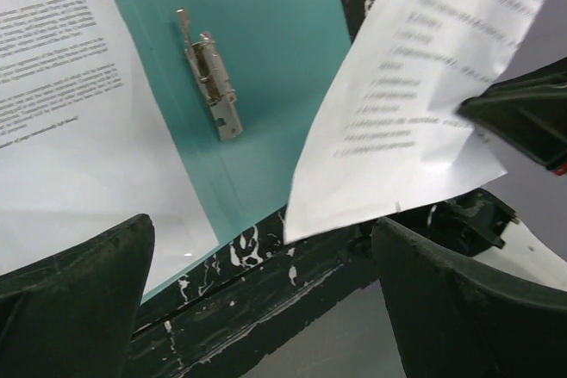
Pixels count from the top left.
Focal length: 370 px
### If the metal clip lever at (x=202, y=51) were moved to the opposite side of the gripper, would it then be to the left of the gripper from the camera's view?
No

### Would nudging the metal clip lever a little to the left in the camera's view make the gap between the metal clip lever and the gripper larger or smaller?
Larger

